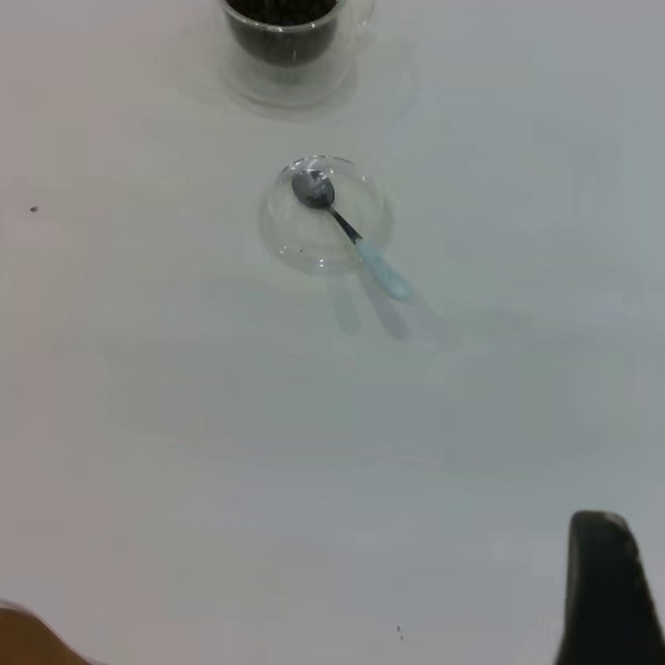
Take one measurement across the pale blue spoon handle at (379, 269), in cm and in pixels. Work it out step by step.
Physical size ≈ 5.3 cm
Endpoints: (355, 242), (406, 299)
Size in pixels = sqrt((406 - 355)^2 + (299 - 242)^2) = 76 px
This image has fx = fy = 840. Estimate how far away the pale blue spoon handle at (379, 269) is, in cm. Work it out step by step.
Depth = focal length * physical size / size in pixels = 840 * 5.3 / 76 = 58.6 cm
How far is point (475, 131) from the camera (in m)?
0.618
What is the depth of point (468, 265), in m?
0.559
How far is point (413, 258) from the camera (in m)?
0.556
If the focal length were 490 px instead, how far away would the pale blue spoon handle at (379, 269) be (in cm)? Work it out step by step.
Depth = focal length * physical size / size in pixels = 490 * 5.3 / 76 = 34.2 cm
